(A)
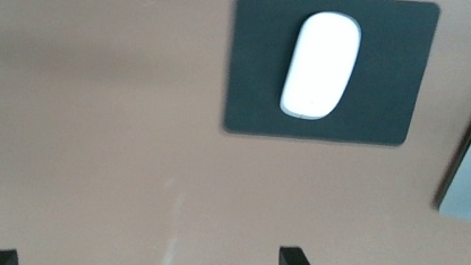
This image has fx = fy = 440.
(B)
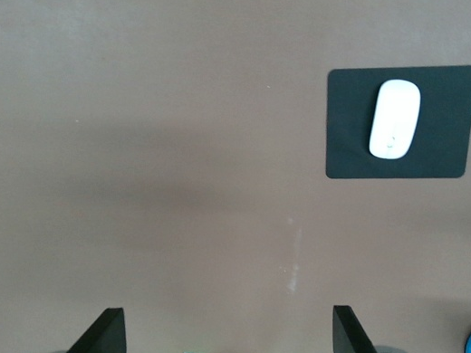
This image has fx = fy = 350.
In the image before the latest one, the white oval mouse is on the right.
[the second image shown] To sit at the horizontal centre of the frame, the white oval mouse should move left.
